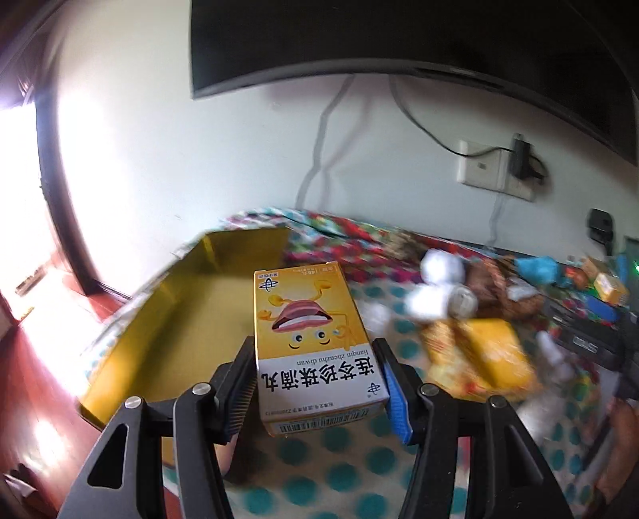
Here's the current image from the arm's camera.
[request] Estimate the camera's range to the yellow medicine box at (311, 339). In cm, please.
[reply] 10.4
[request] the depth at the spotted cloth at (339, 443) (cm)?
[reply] 16.0
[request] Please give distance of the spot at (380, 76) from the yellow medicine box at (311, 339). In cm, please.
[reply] 46.1
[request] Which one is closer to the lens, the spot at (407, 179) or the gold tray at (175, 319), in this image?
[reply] gold tray at (175, 319)
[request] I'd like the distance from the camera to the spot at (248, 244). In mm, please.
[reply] 389
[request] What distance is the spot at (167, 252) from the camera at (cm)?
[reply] 77.3
